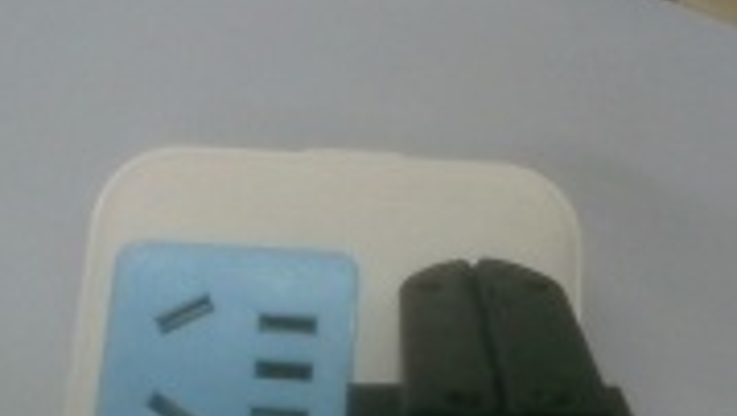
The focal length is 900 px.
The scene depth at the blue socket @ x=228, y=360 is 12 cm.
The distance of the surface at x=327, y=236 from the blue socket @ x=228, y=360 is about 2 cm.
Of the surface at x=220, y=121 and the strip @ x=323, y=208, the lower depth value goes to the strip @ x=323, y=208.
The distance from the camera to the surface at x=327, y=236 is 13 cm.
Depth-wise, of the surface at x=417, y=30 and the surface at x=524, y=203, the nearer is the surface at x=524, y=203.
The Euclidean distance from the strip @ x=323, y=208 to the surface at x=277, y=51 measures 5 cm.
